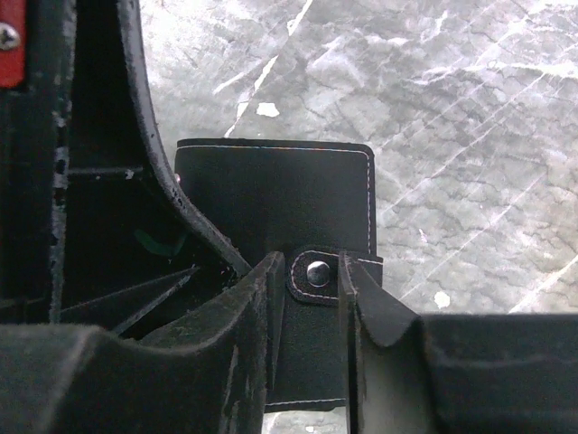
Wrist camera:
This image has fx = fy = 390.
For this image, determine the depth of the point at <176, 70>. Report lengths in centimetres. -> That's 16.4 cm.
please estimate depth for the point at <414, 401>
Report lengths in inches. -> 1.6 in.
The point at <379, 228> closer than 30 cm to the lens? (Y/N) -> Y
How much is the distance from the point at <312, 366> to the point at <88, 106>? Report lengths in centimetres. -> Roughly 11.7 cm.
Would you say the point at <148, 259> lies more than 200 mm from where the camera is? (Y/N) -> N
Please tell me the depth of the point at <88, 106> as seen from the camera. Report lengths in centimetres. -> Roughly 6.9 cm.
